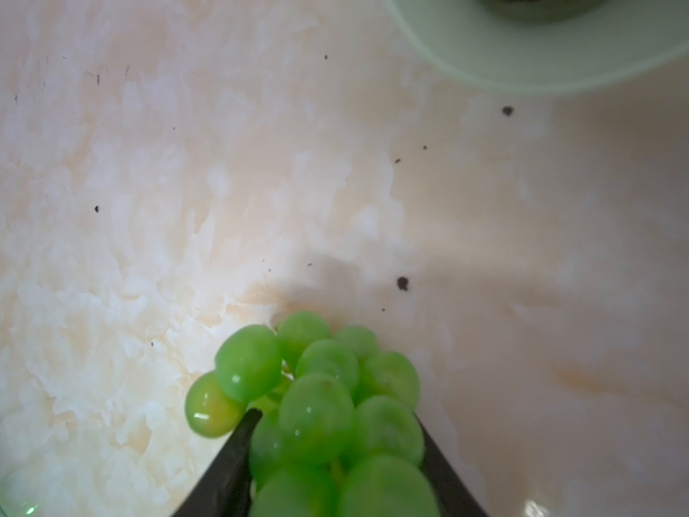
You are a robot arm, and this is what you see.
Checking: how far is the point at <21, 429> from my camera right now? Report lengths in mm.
184mm.

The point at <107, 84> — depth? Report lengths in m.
0.167m.

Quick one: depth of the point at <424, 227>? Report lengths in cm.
10.8cm.

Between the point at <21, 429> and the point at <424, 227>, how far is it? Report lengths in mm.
287mm.

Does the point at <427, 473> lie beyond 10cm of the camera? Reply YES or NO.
NO.

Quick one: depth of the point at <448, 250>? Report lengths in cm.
10.5cm.

